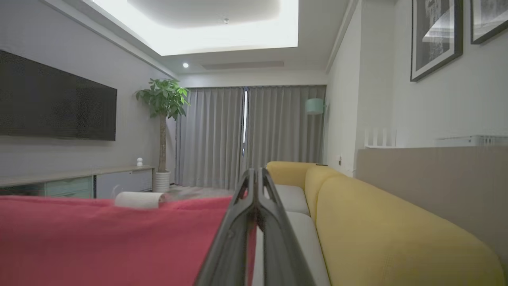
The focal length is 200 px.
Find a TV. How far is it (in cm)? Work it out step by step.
Pixel: (55, 103)
Edges: (55, 137), (58, 69)
Apparent size = √((58 − 55)² + (137 − 69)²) = 68 px
Physical size ≈ 69.1 cm
Distance = focal length × physical size / apparent size = 200 × 69.1 / 68 = 203.2 cm
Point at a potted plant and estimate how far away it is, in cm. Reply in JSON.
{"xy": [162, 99], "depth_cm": 309.7}
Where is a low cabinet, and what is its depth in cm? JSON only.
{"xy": [79, 180], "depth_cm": 194.6}
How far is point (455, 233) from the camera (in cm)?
45.0
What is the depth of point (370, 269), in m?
0.480
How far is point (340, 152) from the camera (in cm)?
214.9
